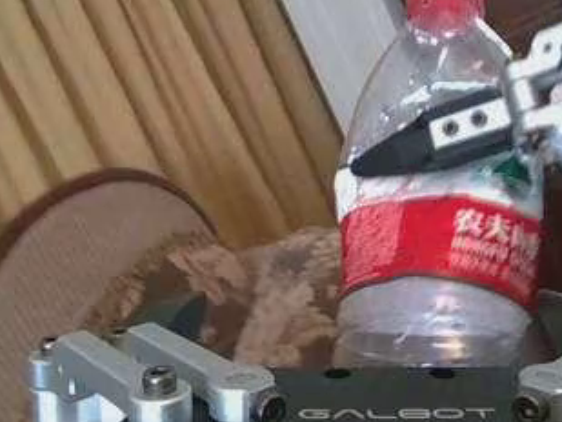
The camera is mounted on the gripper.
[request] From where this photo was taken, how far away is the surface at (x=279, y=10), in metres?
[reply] 2.970 metres
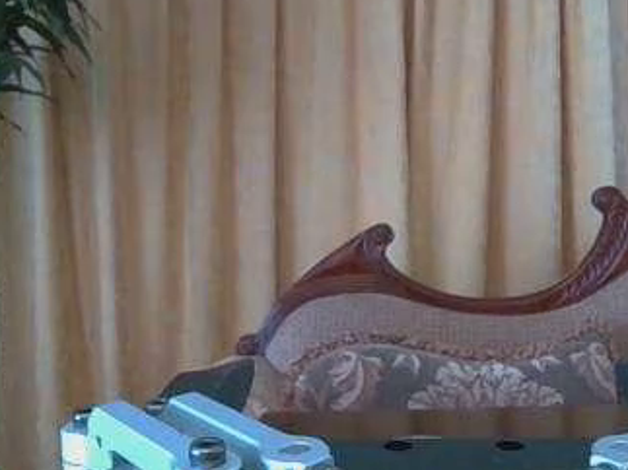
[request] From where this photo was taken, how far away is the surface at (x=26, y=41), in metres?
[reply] 2.245 metres
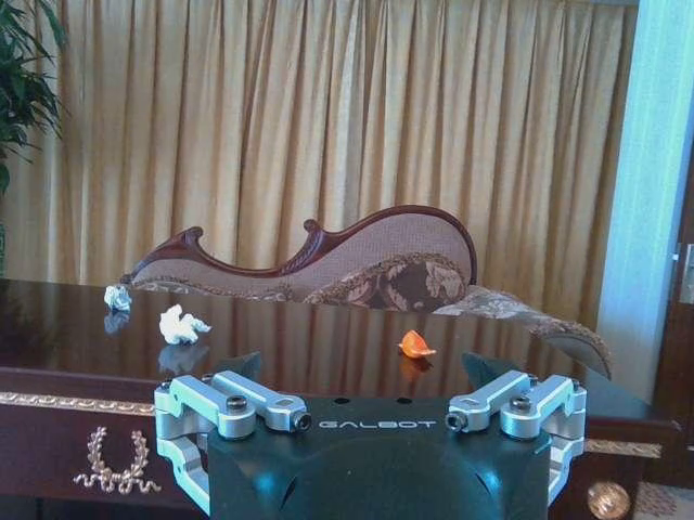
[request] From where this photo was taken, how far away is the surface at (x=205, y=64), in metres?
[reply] 2.497 metres
